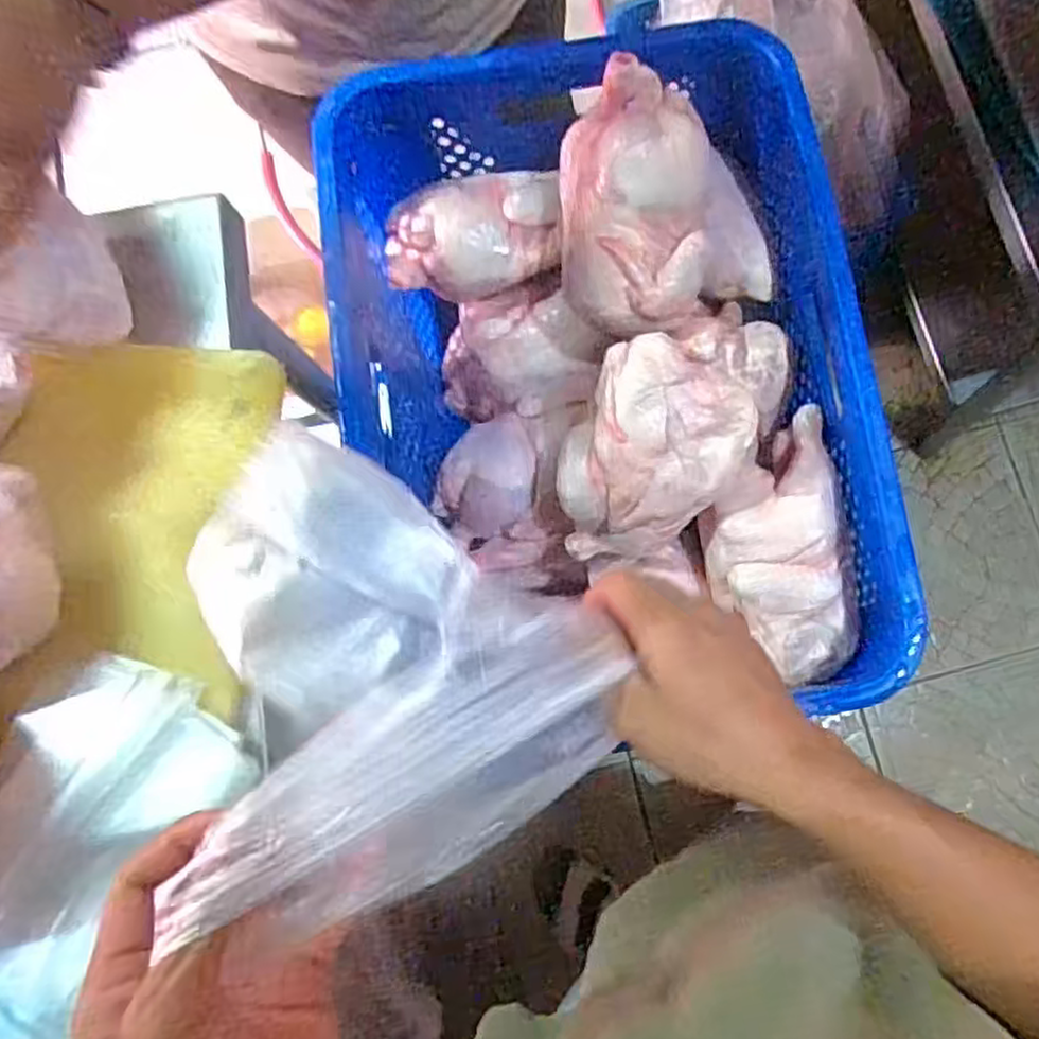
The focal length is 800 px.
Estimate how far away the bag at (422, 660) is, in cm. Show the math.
Endpoints: (306, 430), (306, 936)
Actual size ≈ 22.8 cm
Apparent size = 936 - 430 = 506 px
Distance = focal length · actual size / apparent size = 800 · 22.8 / 506 = 36.0 cm
